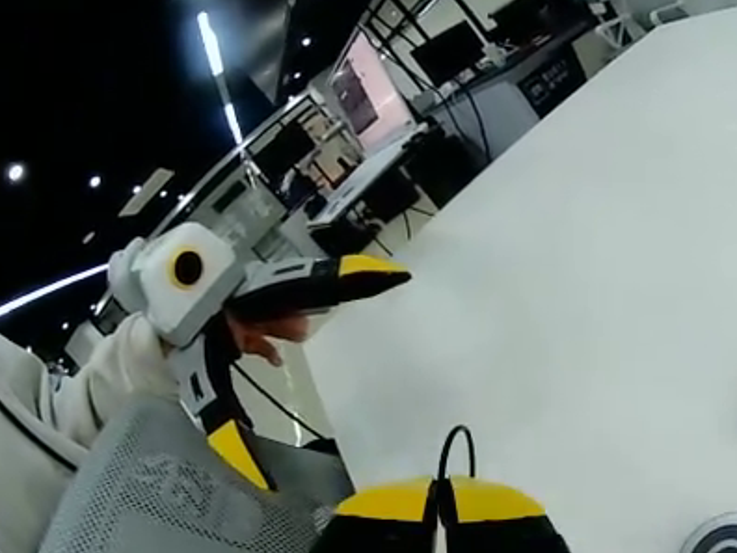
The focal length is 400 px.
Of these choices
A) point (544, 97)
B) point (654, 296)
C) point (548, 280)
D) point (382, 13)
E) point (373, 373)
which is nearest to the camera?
point (654, 296)

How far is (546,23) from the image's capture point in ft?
6.270

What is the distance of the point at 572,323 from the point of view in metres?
0.241

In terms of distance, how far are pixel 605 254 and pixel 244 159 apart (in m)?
5.391

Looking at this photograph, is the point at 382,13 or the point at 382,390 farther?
the point at 382,13

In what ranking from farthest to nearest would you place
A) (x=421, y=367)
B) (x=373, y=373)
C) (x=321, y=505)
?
(x=373, y=373) > (x=421, y=367) > (x=321, y=505)

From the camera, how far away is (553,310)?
265mm

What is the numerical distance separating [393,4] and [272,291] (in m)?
5.251

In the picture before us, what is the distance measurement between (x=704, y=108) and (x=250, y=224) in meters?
5.431

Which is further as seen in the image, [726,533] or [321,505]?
[321,505]

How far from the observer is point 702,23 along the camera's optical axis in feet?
1.635

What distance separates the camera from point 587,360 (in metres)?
0.208

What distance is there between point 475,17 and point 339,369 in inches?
169.59

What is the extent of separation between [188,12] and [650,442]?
369.9 centimetres

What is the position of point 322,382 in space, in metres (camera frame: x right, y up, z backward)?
(-0.055, -0.123, -0.450)

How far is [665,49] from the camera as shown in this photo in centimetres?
52.3

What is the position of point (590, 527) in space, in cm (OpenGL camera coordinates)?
(9.6, -11.5, -13.0)

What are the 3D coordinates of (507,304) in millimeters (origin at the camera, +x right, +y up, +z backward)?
(115, -23, -312)

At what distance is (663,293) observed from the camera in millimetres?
195

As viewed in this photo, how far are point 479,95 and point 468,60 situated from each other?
58.4 centimetres

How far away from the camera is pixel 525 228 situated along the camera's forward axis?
1.264ft

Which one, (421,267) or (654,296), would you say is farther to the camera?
(421,267)

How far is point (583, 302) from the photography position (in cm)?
24.6
